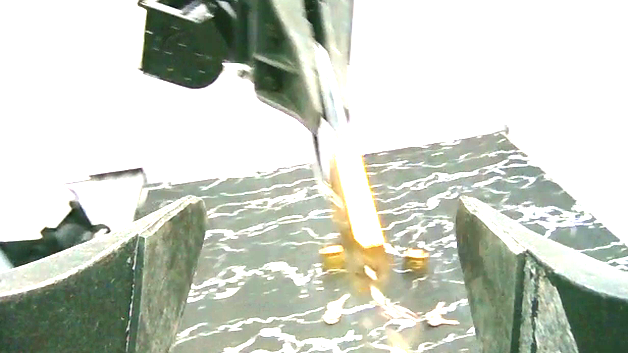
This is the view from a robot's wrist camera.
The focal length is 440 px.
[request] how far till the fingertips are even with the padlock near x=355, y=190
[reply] 0.5 inches
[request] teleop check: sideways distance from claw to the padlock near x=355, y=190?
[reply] Right by 0.4 inches
